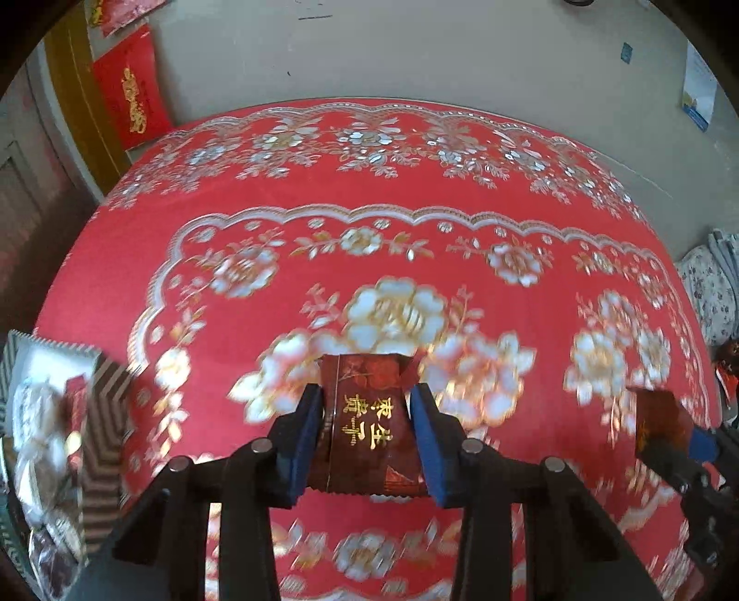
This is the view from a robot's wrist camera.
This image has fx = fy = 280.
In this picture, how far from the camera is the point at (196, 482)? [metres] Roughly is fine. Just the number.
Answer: 0.06
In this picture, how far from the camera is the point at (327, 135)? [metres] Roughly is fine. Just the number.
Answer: 0.29
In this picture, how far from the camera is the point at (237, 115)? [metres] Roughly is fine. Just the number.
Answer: 0.34
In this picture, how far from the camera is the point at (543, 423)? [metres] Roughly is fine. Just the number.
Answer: 0.14
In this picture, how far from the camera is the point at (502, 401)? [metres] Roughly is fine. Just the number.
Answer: 0.14
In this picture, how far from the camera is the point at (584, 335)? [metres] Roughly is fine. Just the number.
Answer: 0.17
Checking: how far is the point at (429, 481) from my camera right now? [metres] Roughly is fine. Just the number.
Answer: 0.08
